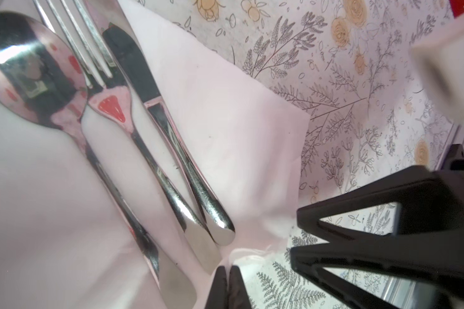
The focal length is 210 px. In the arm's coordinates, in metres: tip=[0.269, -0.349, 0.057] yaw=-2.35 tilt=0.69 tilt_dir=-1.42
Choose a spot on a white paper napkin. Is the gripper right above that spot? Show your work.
White paper napkin: pixel (41, 267)
Spot straight below the gripper: (195, 246)
Offset right in the image ≈ -0.076 m
Offset up in the image ≈ 0.002 m
Image right, in the arm's axes = (cos(yaw), sin(yaw)) = (cos(-2.35), sin(-2.35)) = (-0.703, -0.711)
Image up, in the arm's axes = (-sin(yaw), cos(yaw)) = (0.711, -0.703)
Move = offset right × image right + offset up × image up = -0.076 × (-0.703, -0.711) + 0.002 × (0.711, -0.703) = (0.055, 0.053) m
Goal = tip + move = (0.269, -0.349) + (0.055, 0.053) = (0.324, -0.296) m
Length of the move = √(0.055² + 0.053²) = 0.076 m
Lined up (within 0.02 m)? 0.076 ≥ 0.02, so no
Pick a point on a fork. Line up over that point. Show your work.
Fork: pixel (108, 97)
Spot straight below the gripper: (195, 246)
Offset right in the image ≈ -0.050 m
Offset up in the image ≈ 0.082 m
Image right, in the arm's axes = (cos(yaw), sin(yaw)) = (cos(-2.35), sin(-2.35)) = (-0.703, -0.711)
Image up, in the arm's axes = (-sin(yaw), cos(yaw)) = (0.711, -0.703)
Move = offset right × image right + offset up × image up = -0.050 × (-0.703, -0.711) + 0.082 × (0.711, -0.703) = (0.093, -0.022) m
Goal = tip + move = (0.269, -0.349) + (0.093, -0.022) = (0.362, -0.371) m
Length of the move = √(0.093² + (-0.022)²) = 0.096 m
Already lined up (within 0.02 m)? 0.096 ≥ 0.02, so no
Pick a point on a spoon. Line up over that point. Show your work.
Spoon: pixel (28, 68)
Spot straight below the gripper: (195, 246)
Offset right in the image ≈ -0.083 m
Offset up in the image ≈ 0.090 m
Image right, in the arm's axes = (cos(yaw), sin(yaw)) = (cos(-2.35), sin(-2.35)) = (-0.703, -0.711)
Image up, in the arm's axes = (-sin(yaw), cos(yaw)) = (0.711, -0.703)
Move = offset right × image right + offset up × image up = -0.083 × (-0.703, -0.711) + 0.090 × (0.711, -0.703) = (0.122, -0.004) m
Goal = tip + move = (0.269, -0.349) + (0.122, -0.004) = (0.391, -0.353) m
Length of the move = √(0.122² + (-0.004)²) = 0.122 m
Already lined up (within 0.02 m)? 0.122 ≥ 0.02, so no
